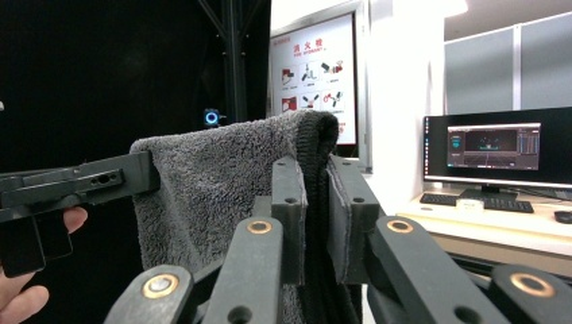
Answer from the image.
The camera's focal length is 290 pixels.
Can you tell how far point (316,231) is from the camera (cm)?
10 cm

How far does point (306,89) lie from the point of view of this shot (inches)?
60 in

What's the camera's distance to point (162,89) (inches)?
51 in

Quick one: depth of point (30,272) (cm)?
16 cm

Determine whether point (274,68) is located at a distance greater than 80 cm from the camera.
yep

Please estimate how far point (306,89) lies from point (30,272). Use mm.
1462 mm

